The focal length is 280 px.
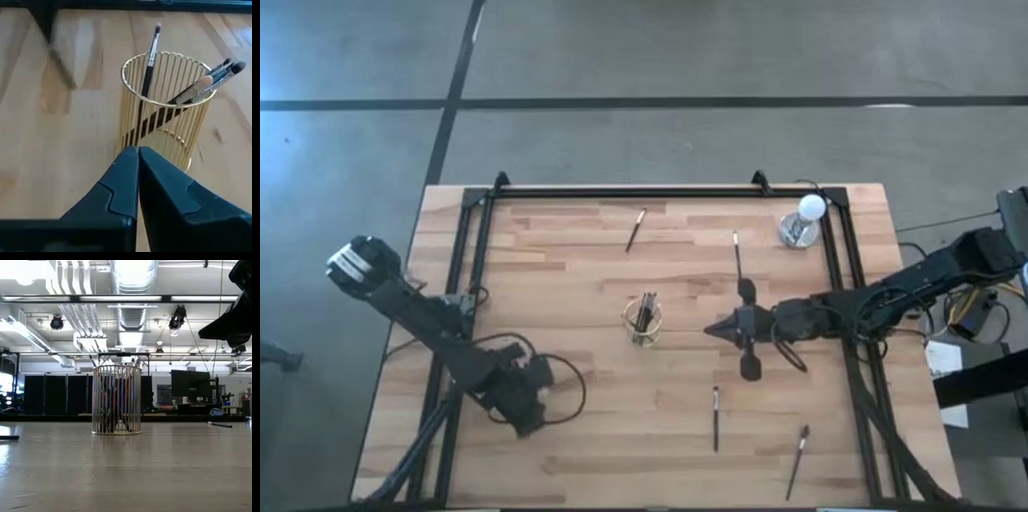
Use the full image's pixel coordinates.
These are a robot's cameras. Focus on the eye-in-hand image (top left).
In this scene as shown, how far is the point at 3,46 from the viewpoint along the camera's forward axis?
43.9 centimetres

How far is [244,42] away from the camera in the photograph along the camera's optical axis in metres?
0.51

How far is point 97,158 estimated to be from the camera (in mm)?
291

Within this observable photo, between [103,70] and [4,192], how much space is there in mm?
226

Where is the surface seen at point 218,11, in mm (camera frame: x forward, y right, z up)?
(601, 201, 248)

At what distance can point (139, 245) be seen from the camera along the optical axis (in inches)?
9.16

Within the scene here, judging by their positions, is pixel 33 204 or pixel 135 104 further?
pixel 33 204

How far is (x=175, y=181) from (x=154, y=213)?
0.043 feet

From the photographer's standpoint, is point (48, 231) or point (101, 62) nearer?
point (48, 231)

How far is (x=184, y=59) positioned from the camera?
25.4 centimetres

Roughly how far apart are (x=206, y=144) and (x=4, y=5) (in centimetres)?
49.1

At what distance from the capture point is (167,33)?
1.672 ft

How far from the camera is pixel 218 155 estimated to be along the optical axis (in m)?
0.31

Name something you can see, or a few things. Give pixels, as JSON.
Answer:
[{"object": "wire holder", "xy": [167, 107]}]

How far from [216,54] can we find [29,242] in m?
0.48

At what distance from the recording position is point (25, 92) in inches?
14.17

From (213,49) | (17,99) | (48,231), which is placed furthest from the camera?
(213,49)

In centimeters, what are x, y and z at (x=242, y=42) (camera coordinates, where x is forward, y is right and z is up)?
(50.5, 21.0, 15.1)
